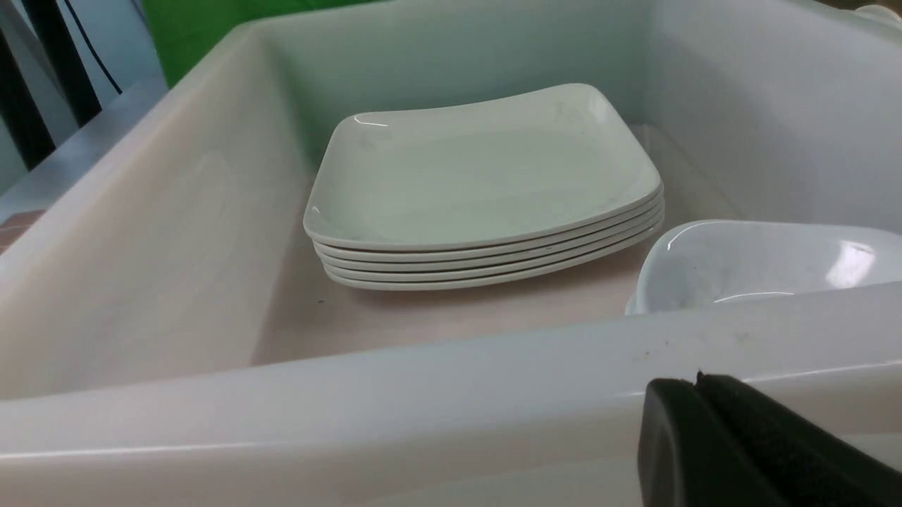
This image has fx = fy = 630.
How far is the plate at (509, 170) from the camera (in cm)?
44.7
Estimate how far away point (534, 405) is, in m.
0.136
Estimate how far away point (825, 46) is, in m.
0.343
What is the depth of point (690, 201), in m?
0.479
